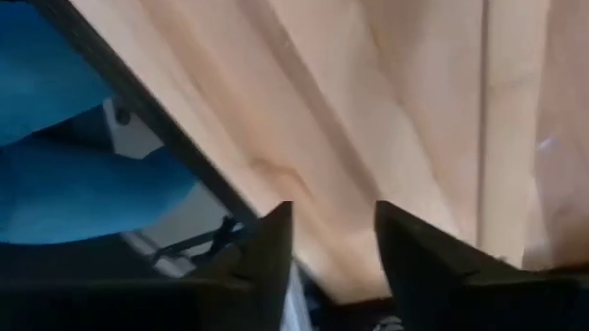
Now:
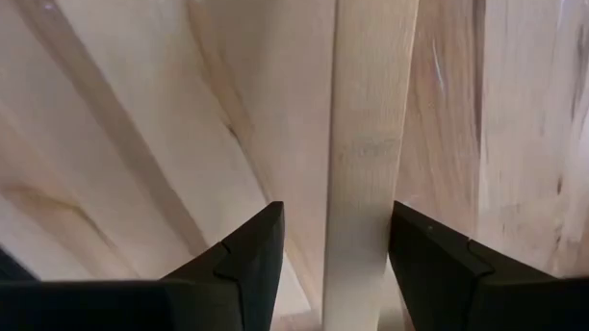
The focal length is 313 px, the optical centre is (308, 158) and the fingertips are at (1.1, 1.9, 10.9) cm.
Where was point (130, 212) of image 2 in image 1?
[327, 171]
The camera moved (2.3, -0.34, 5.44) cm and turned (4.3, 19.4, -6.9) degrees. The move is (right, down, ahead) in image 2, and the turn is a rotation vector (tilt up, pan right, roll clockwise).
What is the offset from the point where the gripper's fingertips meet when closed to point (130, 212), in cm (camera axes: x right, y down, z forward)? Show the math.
In image 1: (327, 171)
Lens distortion: small
With the camera's turn undone = (327, 171) rotated by (-4.3, -19.4, 6.9) degrees = (215, 191)
Disparity in x = 215 - 130 = 85 px
Pixels from centre = 215 - 308 = -93 px
Depth = (focal length * move right - pixels from centre * move ahead) / disparity = (313 * 2.3 - (-93) * 5.44) / 85 = (719.9 - (-505.92)) / 85 = 1225.82 / 85 = 14.4 cm
Right of the camera = (x - centre x) * depth / focal length = (130 - 308) * 14.4 / 313 = -8.2 cm
Down from the camera = (y - centre y) * depth / focal length = (212 - 158) * 14.4 / 313 = 2.5 cm
From the fingertips = (right, down, depth) - fingertips = (-8.2, 2.5, 14.4) - (1.1, 1.9, 10.9) = (-9.3, 0.6, 3.5) cm
Between the fingers? no
